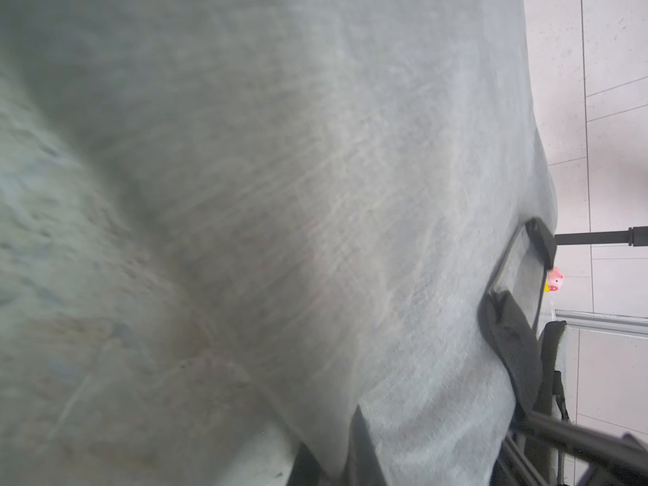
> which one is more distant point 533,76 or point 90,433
Point 533,76.
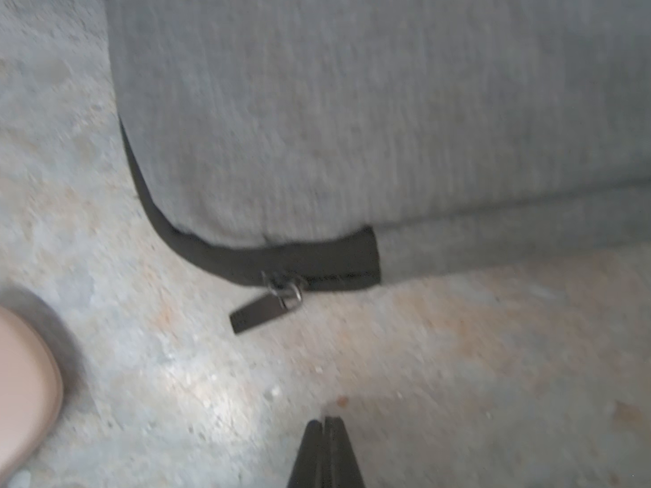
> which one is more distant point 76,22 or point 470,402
Point 76,22.
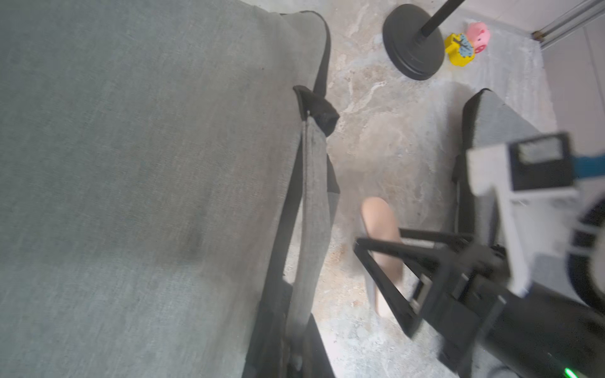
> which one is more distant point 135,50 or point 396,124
Point 396,124.
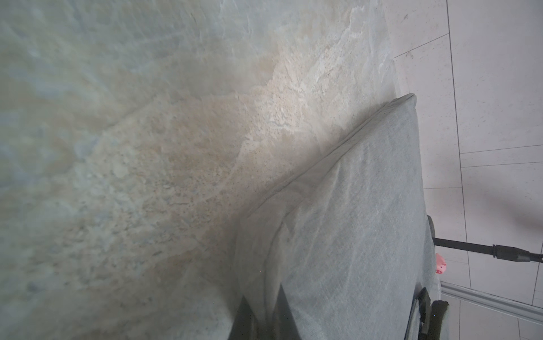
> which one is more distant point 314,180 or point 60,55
Point 314,180.
